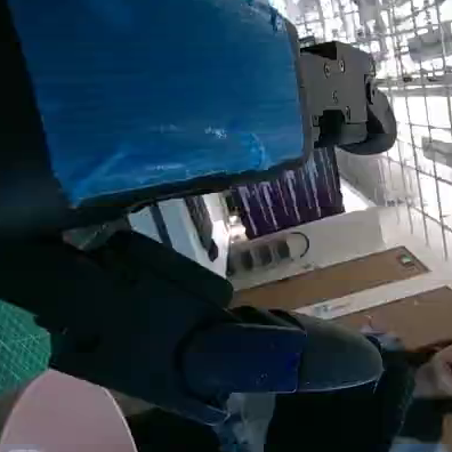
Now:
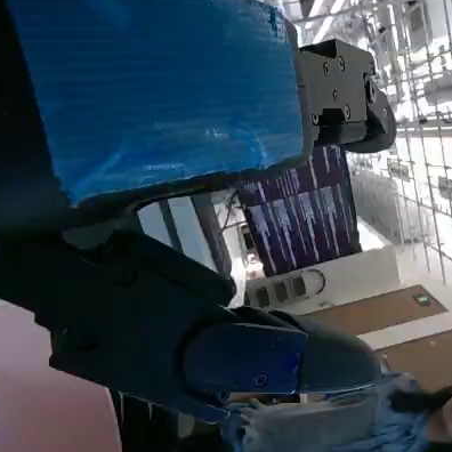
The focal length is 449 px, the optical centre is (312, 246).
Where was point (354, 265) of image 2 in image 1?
[337, 227]
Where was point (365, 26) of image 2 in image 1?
out of view
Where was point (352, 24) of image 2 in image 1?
out of view
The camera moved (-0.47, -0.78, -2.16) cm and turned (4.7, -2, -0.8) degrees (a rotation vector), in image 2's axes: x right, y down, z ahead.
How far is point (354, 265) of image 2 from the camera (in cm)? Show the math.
In image 1: (337, 227)
Lens distortion: small
Corrected for the turn = (337, 227) rotated by (-4.7, 2, 0.8) degrees = (353, 264)
Parallax in x = 353 − 354 = -1 px, too small to triangulate
Estimated depth ≈ 476.1 cm
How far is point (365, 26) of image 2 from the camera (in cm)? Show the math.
In image 1: out of view, so can't triangulate
Estimated depth ≈ 499.8 cm
